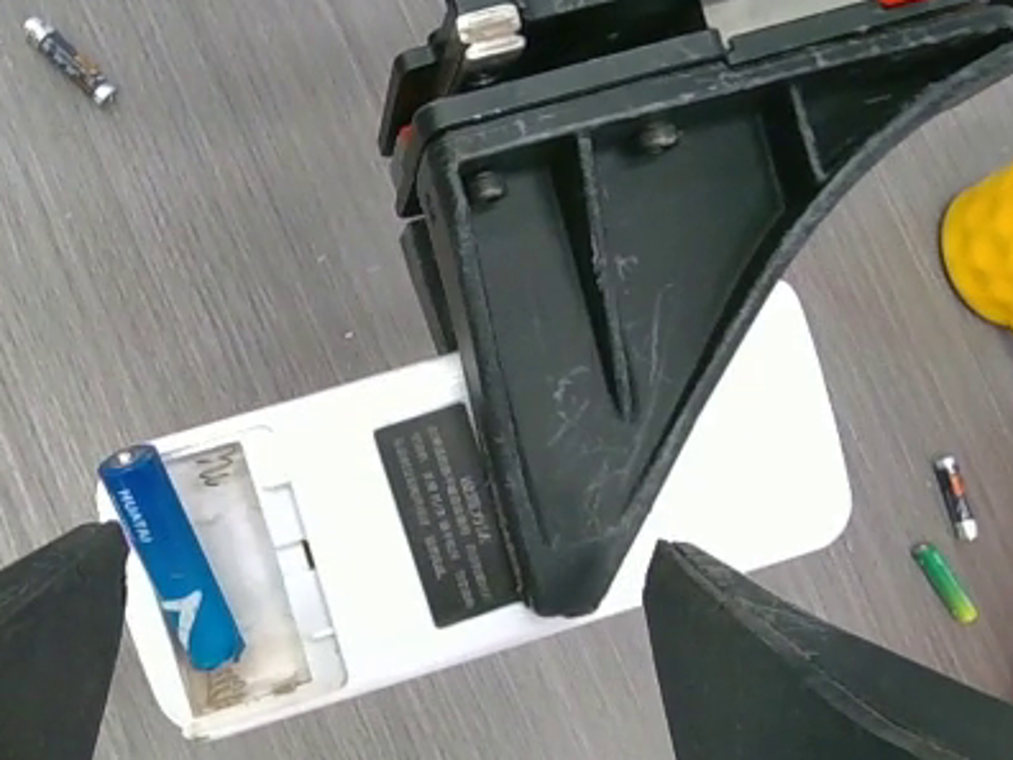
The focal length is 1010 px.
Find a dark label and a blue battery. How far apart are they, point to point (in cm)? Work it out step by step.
Dark label: pixel (433, 459), depth ≈ 17.7 cm
Blue battery: pixel (136, 482), depth ≈ 16.5 cm
Difference in the image plane ≈ 4.9 cm
Depth difference = 17.7 − 16.5 = 1.2 cm
Total distance = √(difference in the image plane² + depth difference²) = √(4.9² + 1.2²) = 5.0 cm
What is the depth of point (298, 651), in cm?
18.1
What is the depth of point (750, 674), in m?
0.105
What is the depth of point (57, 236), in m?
0.387
